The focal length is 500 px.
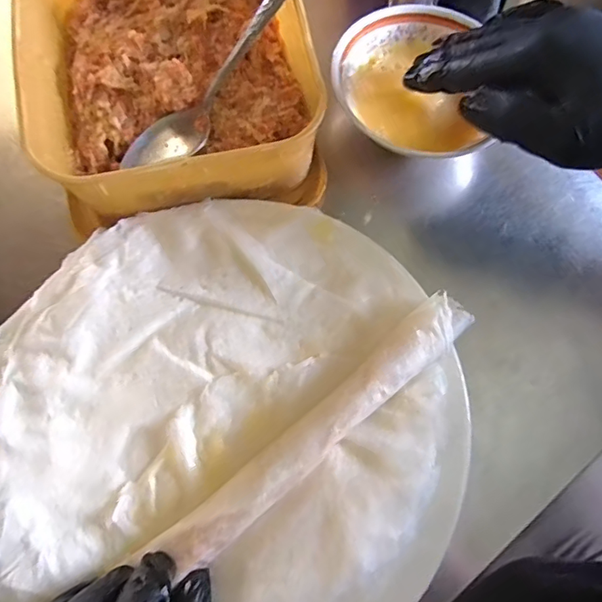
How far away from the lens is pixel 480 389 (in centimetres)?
29.4

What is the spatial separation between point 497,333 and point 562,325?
0.142 ft

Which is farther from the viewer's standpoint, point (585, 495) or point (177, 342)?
point (585, 495)

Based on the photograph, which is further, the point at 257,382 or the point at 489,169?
the point at 489,169

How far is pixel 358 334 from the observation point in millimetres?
280

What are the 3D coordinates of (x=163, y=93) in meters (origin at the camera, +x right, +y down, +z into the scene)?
(-0.081, -0.123, 0.295)

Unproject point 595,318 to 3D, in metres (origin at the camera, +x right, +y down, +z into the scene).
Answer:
(0.190, 0.011, 0.308)

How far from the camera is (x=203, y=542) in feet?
0.786

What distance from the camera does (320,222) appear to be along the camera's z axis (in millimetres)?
300

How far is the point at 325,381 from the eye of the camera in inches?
10.63

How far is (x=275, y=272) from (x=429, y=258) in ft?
0.364

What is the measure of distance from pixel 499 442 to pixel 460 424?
34 mm

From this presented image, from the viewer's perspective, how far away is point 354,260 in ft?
0.963

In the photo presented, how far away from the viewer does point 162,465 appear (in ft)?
0.867

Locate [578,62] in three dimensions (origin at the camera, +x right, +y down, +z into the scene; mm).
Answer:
(134, -115, 224)

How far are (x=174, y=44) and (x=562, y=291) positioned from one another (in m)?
0.300

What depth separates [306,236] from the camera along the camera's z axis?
0.969 ft

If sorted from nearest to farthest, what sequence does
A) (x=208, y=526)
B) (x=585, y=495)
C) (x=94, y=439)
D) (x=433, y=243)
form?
(x=208, y=526) → (x=94, y=439) → (x=433, y=243) → (x=585, y=495)

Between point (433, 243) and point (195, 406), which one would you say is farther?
point (433, 243)

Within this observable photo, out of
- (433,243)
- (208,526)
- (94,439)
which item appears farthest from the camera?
(433,243)

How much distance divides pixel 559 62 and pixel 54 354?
29.6 centimetres

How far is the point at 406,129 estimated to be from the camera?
1.094 feet

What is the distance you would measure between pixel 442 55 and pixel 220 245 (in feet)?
0.588
